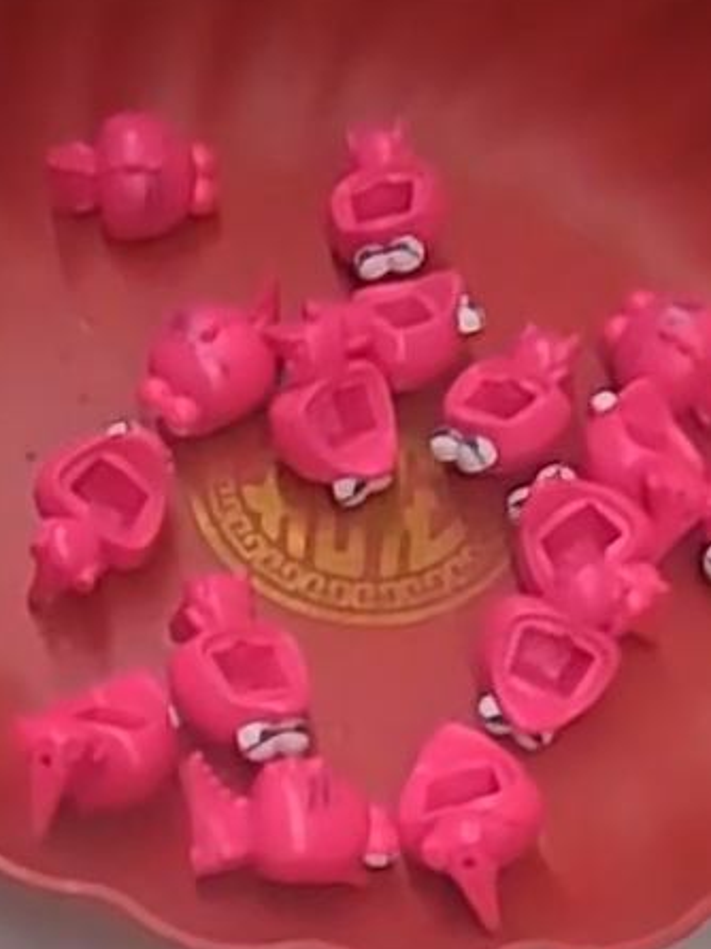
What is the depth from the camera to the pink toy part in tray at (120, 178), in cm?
35.8
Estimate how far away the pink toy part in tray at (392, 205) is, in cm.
35.4
